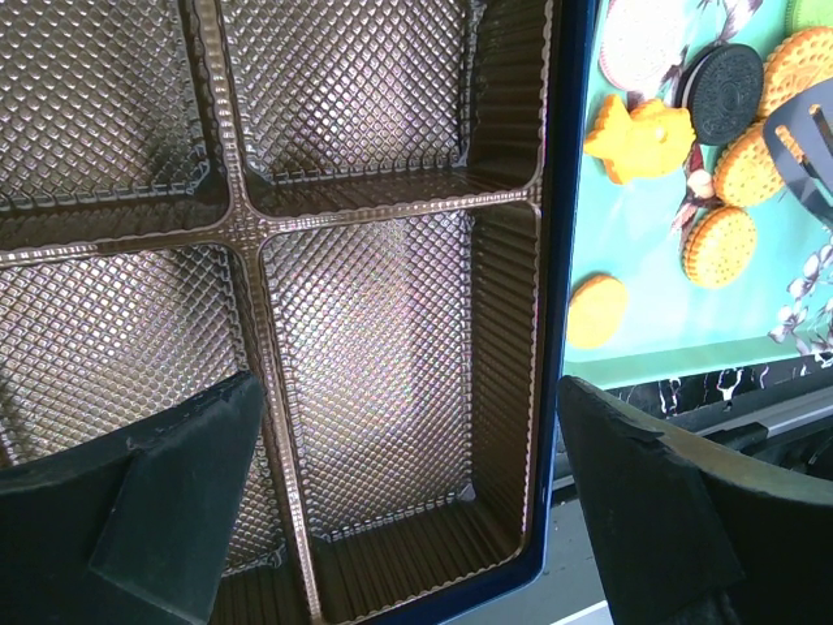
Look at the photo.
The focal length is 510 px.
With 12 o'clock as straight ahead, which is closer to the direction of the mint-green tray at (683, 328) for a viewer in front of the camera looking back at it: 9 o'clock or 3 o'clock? 9 o'clock.
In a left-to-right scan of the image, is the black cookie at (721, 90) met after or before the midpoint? After.
